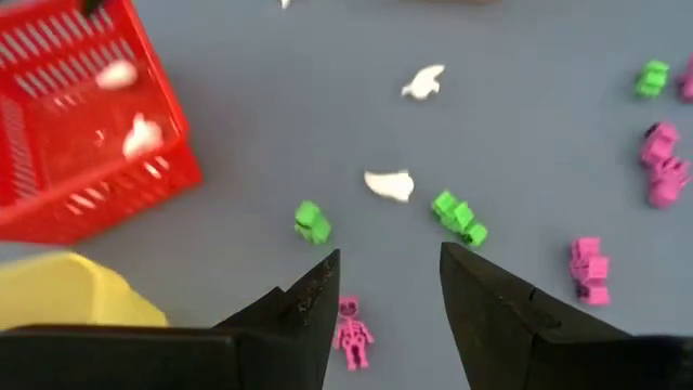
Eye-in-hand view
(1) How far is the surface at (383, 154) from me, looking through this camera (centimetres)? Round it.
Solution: 23 cm
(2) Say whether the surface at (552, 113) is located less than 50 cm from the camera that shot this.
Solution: Yes
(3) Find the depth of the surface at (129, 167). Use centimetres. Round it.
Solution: 17 cm
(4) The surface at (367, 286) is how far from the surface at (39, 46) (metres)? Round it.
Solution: 0.26 m
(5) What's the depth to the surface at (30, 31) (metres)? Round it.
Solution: 0.22 m
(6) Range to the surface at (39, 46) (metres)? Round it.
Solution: 0.23 m
